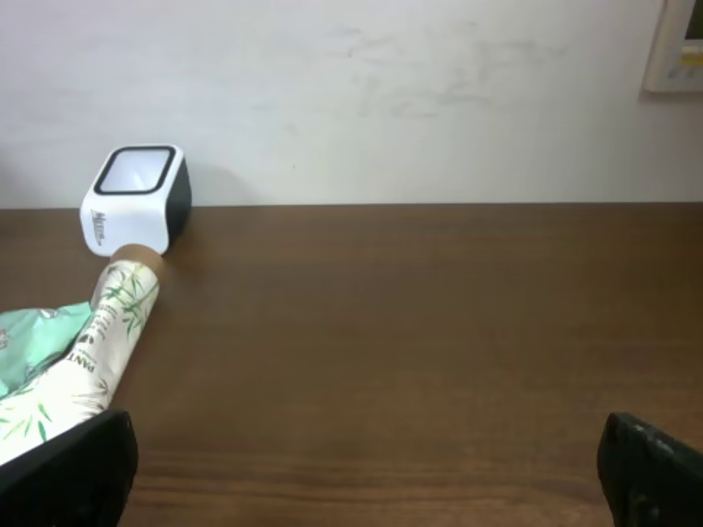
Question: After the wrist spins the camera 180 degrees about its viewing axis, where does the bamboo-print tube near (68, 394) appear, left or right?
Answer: right

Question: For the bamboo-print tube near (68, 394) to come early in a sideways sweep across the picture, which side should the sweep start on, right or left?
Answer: left

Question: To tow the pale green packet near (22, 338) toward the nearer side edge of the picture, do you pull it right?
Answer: no

